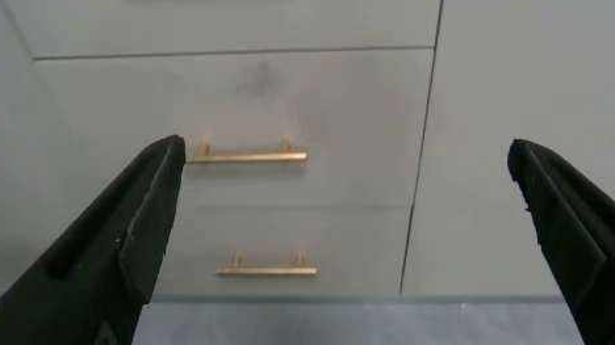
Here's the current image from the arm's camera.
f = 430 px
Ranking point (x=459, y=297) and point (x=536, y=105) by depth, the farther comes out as point (x=459, y=297).
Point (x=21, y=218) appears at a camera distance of 0.628 metres.
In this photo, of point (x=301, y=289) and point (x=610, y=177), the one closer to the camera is point (x=610, y=177).
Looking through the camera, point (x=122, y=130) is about 0.496 metres away.
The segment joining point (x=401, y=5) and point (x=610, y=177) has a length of 0.382 metres.
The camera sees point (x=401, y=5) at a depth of 0.384 metres.
